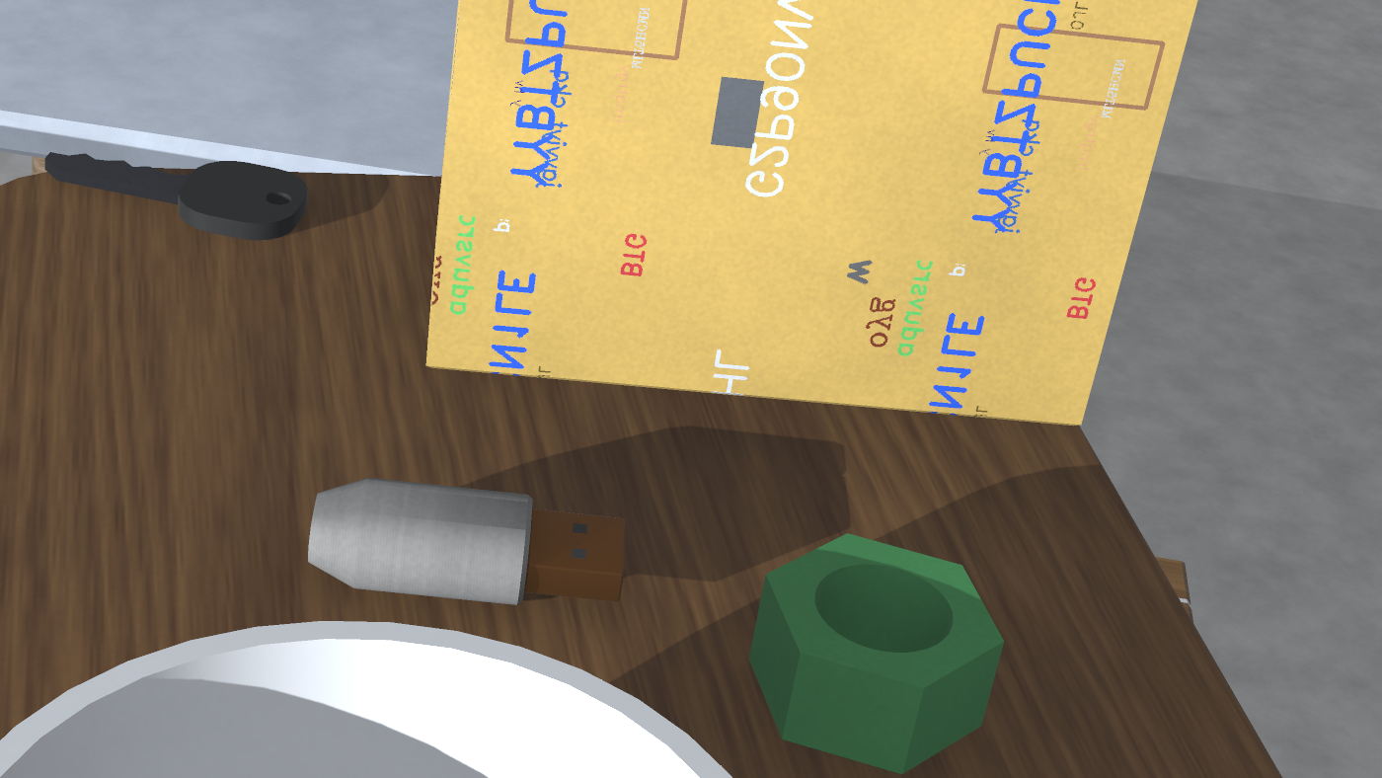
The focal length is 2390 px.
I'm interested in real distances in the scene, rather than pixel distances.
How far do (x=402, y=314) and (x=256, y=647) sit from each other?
111 mm

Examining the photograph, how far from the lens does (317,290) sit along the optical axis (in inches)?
13.97

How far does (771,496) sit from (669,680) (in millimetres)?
44

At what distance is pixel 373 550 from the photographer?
0.955ft

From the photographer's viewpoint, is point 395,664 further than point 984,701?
No

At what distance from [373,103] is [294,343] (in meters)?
1.298

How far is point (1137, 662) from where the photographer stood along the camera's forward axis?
30.7cm

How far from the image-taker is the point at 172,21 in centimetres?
167.9

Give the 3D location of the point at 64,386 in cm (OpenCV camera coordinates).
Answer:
(-8.5, 0.0, 32.5)

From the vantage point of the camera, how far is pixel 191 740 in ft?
0.810

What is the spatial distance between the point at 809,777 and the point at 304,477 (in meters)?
0.081

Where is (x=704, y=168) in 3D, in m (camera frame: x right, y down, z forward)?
(0.002, -0.030, 0.325)

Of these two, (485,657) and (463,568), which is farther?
(463,568)

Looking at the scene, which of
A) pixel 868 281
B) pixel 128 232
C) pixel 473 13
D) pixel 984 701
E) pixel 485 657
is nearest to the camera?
pixel 485 657

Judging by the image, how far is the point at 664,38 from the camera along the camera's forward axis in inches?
12.39

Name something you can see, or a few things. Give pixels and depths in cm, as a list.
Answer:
- plug (462,543): 29.2 cm
- nut (864,683): 27.7 cm

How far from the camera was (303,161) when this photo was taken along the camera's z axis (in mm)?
1540

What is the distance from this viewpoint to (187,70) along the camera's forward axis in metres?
1.619
